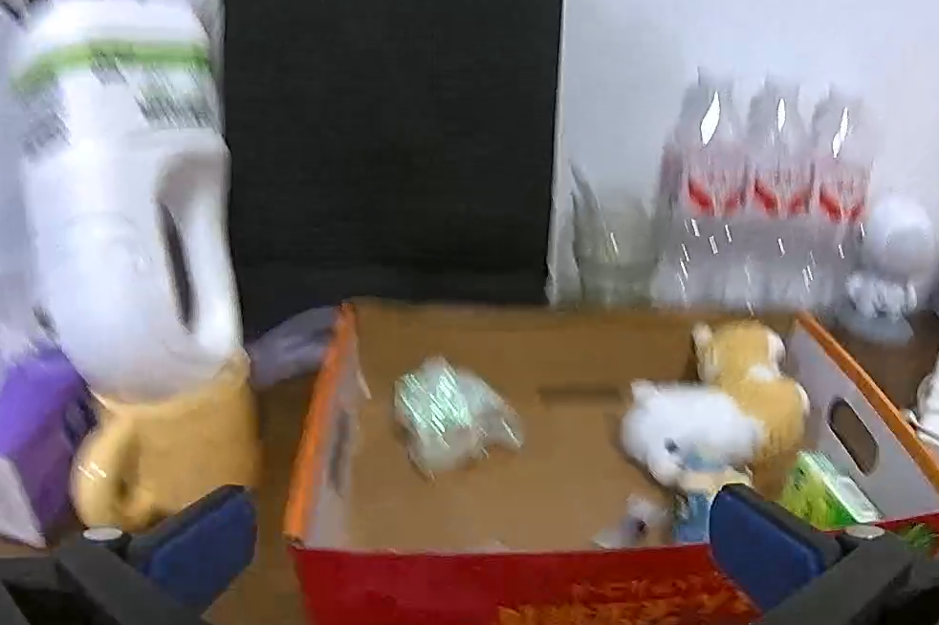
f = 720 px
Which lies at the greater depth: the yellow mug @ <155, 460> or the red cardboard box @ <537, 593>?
That's the yellow mug.
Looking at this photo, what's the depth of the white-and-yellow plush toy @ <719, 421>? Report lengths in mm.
Estimated at 414mm.
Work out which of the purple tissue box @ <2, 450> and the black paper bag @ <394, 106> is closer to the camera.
The purple tissue box is the nearer one.
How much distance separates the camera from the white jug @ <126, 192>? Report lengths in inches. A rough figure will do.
Somewhere near 12in.
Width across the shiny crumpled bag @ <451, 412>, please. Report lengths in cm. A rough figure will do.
Something like 6cm.
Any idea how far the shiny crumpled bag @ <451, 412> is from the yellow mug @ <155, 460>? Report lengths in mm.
Around 171mm, point to point.
